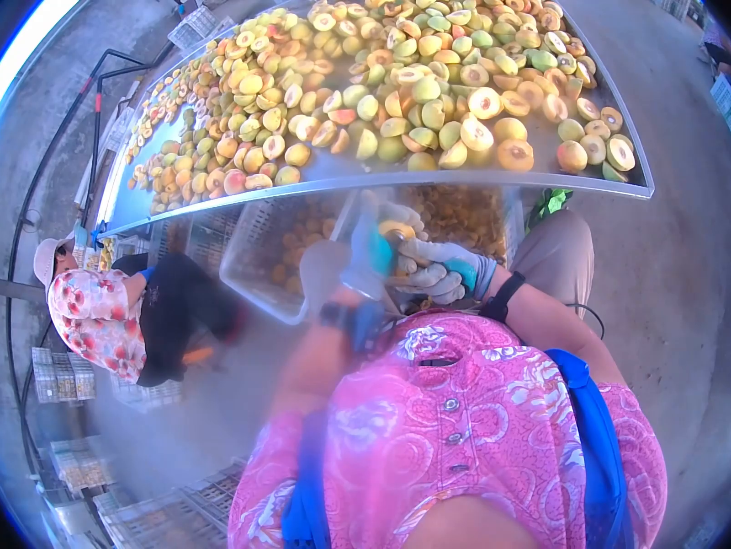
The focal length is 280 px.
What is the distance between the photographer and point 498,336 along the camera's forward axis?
1.079 ft

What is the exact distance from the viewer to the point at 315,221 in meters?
0.943

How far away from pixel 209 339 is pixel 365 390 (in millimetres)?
1138

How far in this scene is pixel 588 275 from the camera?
1.265 ft

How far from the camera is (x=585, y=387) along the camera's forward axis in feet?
0.602

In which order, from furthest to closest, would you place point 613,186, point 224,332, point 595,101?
point 224,332
point 595,101
point 613,186

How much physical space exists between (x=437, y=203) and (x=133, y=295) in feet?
3.405

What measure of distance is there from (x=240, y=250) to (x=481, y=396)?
81.3 cm

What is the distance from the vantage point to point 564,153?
1.228ft

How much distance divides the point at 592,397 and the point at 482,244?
55.0 centimetres

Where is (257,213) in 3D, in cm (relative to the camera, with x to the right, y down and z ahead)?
(-34.7, -19.7, 84.5)

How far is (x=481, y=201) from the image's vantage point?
70.1 cm

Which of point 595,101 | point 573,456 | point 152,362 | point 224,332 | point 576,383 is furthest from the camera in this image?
point 224,332

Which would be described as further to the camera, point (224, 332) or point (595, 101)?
point (224, 332)

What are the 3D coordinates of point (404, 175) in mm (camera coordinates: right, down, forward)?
(65, -168, 453)

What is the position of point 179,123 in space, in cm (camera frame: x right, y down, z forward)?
(-82.7, -67.0, 90.5)

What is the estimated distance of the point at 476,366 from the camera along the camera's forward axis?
264mm

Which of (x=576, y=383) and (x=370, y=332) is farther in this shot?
(x=370, y=332)

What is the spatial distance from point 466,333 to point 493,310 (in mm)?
76

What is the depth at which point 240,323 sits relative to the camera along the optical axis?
3.641 feet

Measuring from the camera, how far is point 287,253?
1.009m

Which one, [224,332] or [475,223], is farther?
[224,332]

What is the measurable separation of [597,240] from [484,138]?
0.593 m
